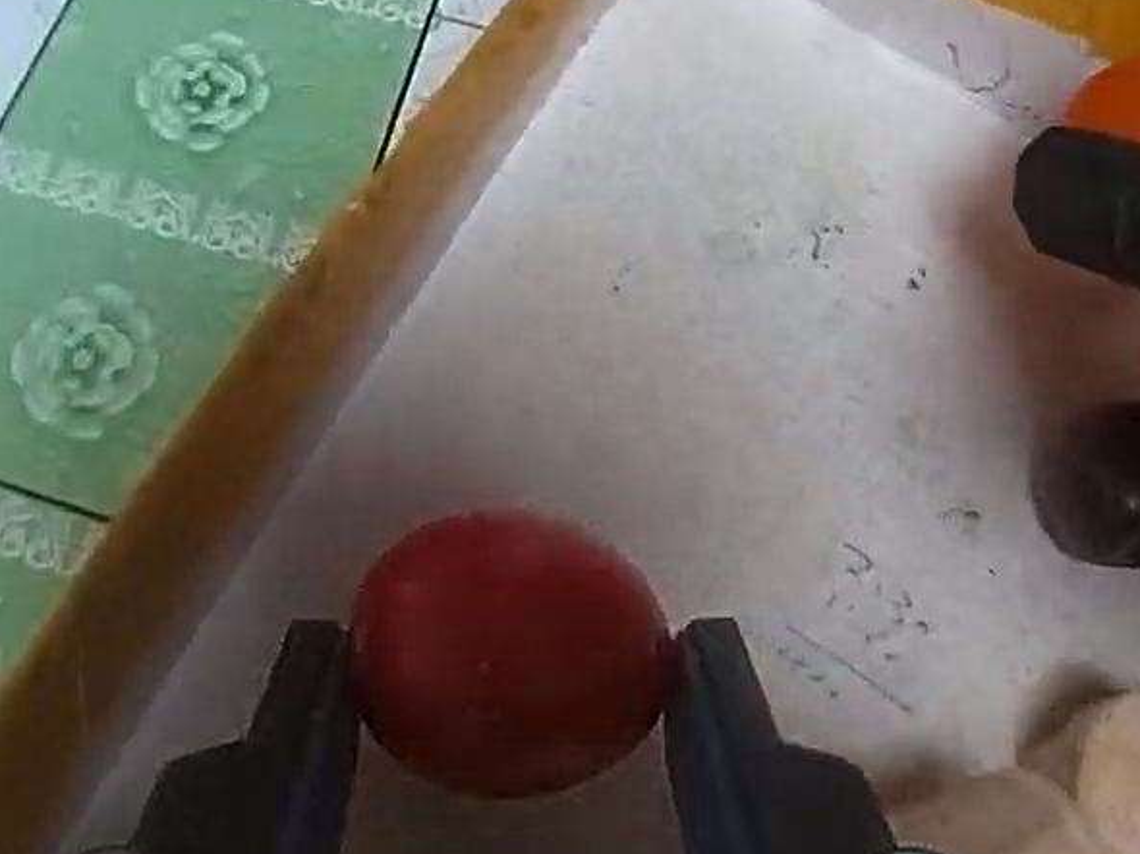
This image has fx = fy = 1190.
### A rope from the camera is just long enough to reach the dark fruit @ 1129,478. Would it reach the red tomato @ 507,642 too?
yes

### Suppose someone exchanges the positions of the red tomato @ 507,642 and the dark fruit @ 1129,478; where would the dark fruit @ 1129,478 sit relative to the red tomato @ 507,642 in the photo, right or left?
left

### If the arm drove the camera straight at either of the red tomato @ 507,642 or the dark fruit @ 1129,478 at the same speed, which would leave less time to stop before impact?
the red tomato

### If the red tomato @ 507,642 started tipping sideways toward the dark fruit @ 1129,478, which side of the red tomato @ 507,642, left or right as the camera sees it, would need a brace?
right

